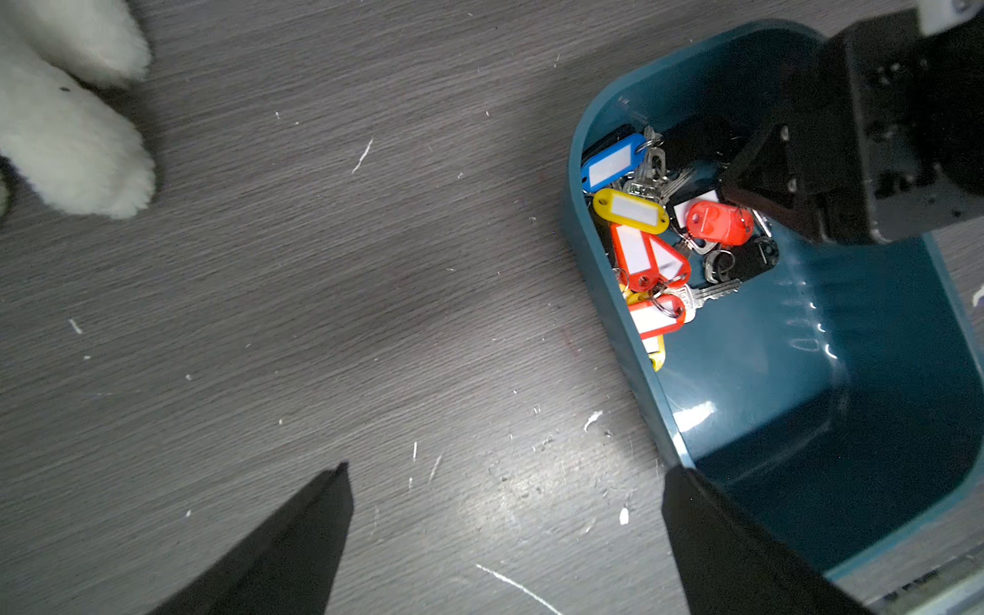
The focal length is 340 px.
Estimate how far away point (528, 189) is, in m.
0.224
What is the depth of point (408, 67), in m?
0.221
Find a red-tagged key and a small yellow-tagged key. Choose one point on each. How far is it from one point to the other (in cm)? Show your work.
Red-tagged key: at (719, 223), depth: about 21.9 cm
Small yellow-tagged key: at (627, 210), depth: about 21.1 cm
Gap in the image plane: about 6.2 cm
Depth gap = 21.9 - 21.1 = 0.8 cm
Total distance = sqrt(gap in the image plane^2 + depth gap^2) = sqrt(6.2^2 + 0.8^2) = 6.3 cm
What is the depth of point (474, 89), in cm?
22.4
